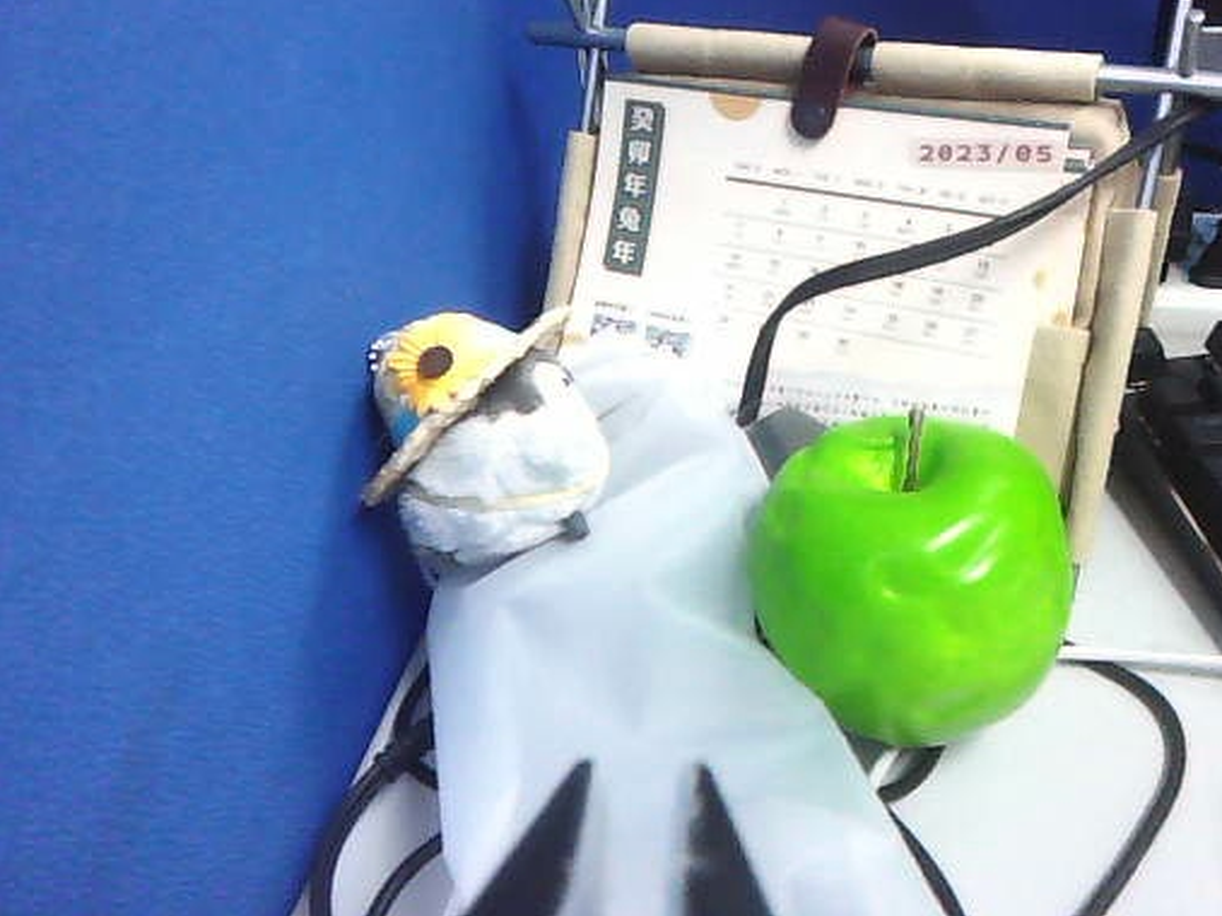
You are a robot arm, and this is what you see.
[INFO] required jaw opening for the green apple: 7.7 cm
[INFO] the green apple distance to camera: 24.5 cm
